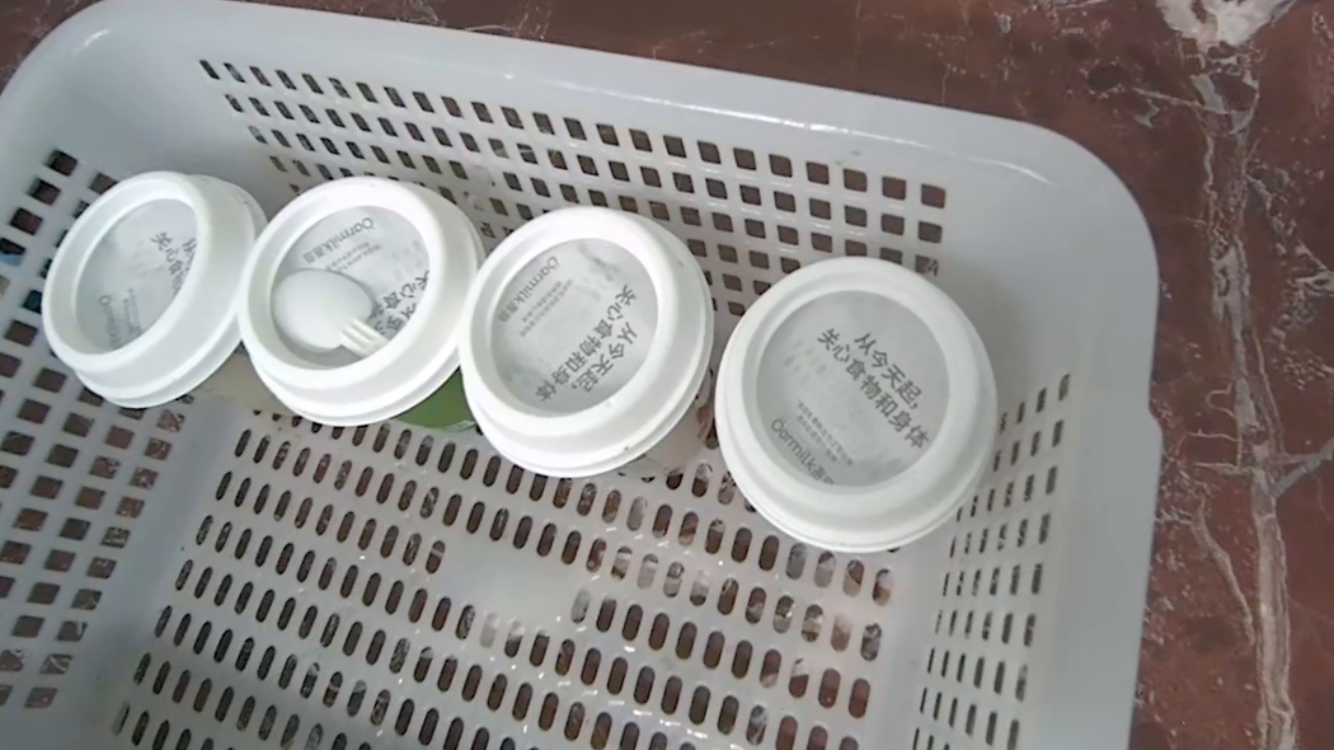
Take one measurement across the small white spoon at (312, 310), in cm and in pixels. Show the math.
True size ≈ 2.8 cm
Edge pixels: (271, 307), (369, 315)
Size in the image = √((369 − 271)² + (315 − 307)²) = 98 px
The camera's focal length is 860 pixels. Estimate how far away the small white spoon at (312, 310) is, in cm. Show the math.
Distance = focal length × true size ÷ size in the image = 860 × 2.8 ÷ 98 = 24.6 cm
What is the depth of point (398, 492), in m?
0.312
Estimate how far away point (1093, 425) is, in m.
0.186
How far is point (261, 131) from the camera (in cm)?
30.3
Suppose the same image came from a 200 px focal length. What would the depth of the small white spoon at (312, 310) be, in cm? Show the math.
Distance = focal length × true size ÷ size in the image = 200 × 2.8 ÷ 98 = 5.7 cm
